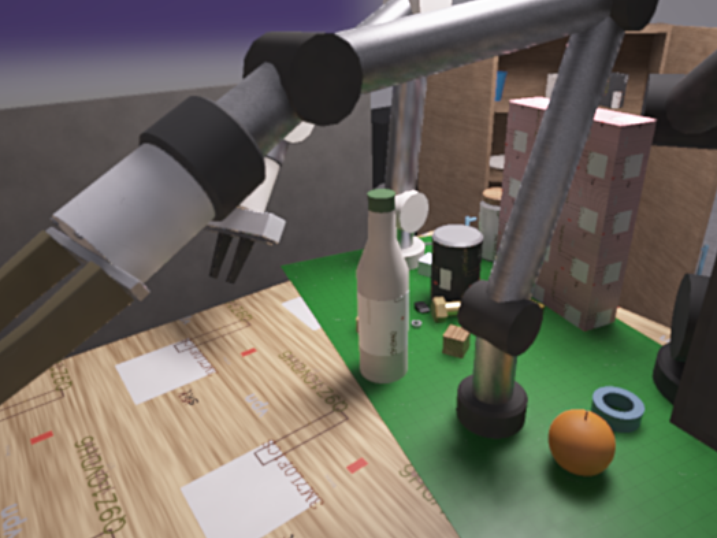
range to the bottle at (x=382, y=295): 58.2 cm
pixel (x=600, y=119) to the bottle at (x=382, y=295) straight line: 33.9 cm
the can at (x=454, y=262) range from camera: 74.3 cm
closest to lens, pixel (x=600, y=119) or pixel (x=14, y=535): pixel (x=14, y=535)
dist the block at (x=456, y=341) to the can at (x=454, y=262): 12.7 cm
